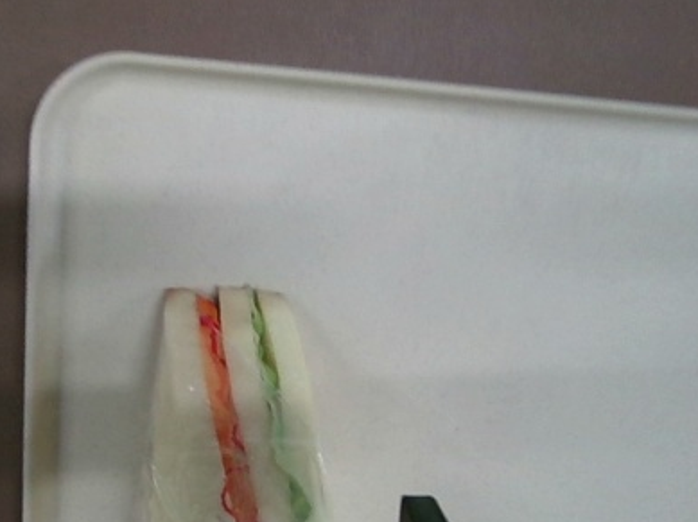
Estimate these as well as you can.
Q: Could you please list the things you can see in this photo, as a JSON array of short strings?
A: ["white tray", "wrapped sandwich", "brown surface", "black tip at the bottom edge"]
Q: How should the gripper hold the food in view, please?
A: Gently, without squashing it.
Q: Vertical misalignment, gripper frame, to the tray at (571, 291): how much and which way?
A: 1.1 inches up
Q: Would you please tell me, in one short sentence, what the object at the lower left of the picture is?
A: It is a sandwich in clear wrapping.
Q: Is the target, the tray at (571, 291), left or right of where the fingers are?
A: Right
